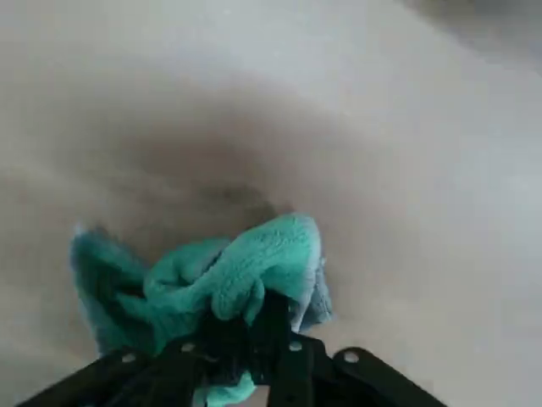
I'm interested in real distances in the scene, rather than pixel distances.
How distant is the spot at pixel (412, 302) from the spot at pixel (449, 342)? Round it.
Roughly 4 centimetres.
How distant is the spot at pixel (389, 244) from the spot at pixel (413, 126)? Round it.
Roughly 6 centimetres.
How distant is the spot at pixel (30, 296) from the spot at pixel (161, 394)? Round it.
Roughly 12 centimetres.
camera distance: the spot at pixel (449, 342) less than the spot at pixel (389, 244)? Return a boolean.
false
